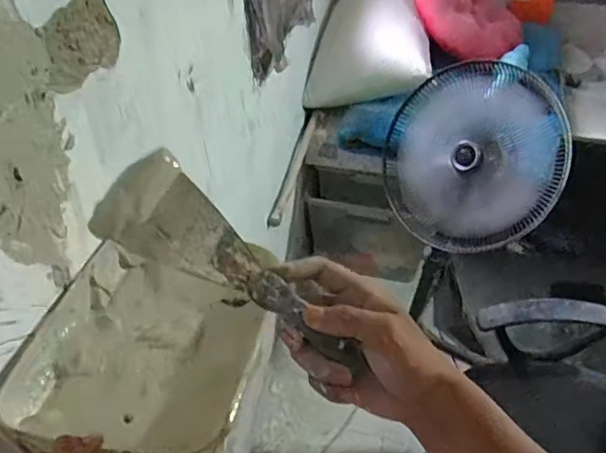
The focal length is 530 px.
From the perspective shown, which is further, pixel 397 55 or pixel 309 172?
pixel 309 172

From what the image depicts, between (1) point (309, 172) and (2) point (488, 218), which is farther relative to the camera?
(1) point (309, 172)

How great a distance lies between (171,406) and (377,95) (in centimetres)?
110.0

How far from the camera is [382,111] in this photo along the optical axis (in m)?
1.394

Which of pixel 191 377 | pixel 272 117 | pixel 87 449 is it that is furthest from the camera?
pixel 272 117

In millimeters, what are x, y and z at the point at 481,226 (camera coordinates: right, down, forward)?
(423, -1, 1246)

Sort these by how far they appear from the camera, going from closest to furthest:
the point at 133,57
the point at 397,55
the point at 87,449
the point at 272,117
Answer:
1. the point at 87,449
2. the point at 133,57
3. the point at 272,117
4. the point at 397,55

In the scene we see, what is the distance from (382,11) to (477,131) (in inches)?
19.39

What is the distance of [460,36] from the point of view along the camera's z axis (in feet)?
4.827

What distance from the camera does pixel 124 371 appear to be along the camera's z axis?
499mm

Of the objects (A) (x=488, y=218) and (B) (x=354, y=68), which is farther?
(B) (x=354, y=68)

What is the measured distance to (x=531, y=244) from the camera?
1.798 m

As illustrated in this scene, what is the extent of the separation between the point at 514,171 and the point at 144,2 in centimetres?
91.8

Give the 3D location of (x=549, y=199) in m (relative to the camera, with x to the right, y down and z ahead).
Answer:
(0.534, -0.058, 1.137)

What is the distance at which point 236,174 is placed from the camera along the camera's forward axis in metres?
0.985

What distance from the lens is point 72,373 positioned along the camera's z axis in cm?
48.7

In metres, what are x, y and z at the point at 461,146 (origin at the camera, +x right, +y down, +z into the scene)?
(0.362, -0.183, 1.199)

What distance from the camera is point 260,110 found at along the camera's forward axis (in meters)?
1.073

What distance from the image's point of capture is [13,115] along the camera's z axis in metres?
0.413

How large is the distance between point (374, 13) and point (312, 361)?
1277 millimetres

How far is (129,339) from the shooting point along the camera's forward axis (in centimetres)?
52.9

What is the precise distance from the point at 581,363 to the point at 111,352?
3.200 ft

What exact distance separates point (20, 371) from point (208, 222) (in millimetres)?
224
